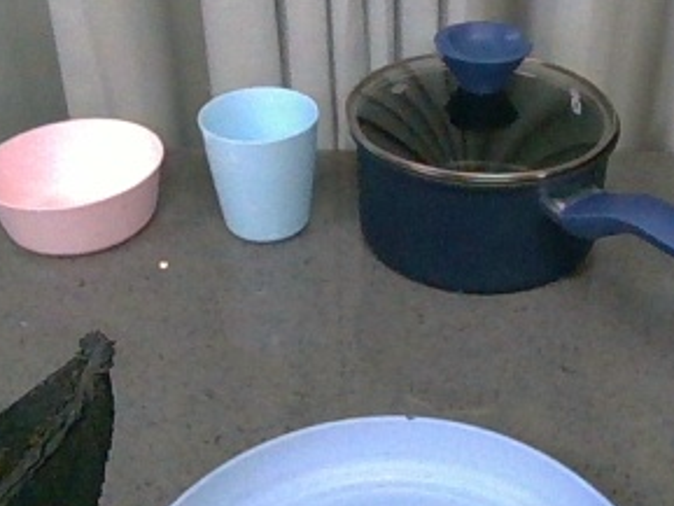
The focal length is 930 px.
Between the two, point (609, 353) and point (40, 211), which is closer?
point (609, 353)

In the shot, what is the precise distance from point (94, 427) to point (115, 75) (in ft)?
2.08

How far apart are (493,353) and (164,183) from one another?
300mm

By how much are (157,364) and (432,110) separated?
0.755 feet

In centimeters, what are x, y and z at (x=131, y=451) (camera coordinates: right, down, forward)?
(-10.1, 9.8, 48.1)

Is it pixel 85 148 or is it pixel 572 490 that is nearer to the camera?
pixel 572 490

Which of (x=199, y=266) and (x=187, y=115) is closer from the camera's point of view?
(x=199, y=266)

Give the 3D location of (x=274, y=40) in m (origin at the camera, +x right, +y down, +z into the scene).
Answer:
(-0.046, -0.158, 0.686)

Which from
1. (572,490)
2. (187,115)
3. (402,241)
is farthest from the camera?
(187,115)

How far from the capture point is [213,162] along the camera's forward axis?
23.92 inches

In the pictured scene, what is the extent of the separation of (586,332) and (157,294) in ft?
0.86

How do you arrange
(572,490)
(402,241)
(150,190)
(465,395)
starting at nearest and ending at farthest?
(572,490), (465,395), (402,241), (150,190)

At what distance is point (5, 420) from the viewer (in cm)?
8.8

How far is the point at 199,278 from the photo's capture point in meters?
0.60

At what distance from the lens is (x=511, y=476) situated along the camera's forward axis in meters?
0.42

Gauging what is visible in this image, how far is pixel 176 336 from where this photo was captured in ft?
1.82

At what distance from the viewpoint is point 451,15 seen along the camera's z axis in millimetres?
667

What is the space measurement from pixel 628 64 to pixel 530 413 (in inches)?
13.72

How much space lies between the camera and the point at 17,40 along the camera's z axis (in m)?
0.73

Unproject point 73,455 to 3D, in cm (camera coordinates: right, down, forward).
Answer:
(-2.5, 1.9, 9.1)

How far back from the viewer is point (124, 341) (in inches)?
21.71

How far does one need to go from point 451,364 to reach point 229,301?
144 mm

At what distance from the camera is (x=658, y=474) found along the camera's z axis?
454 mm
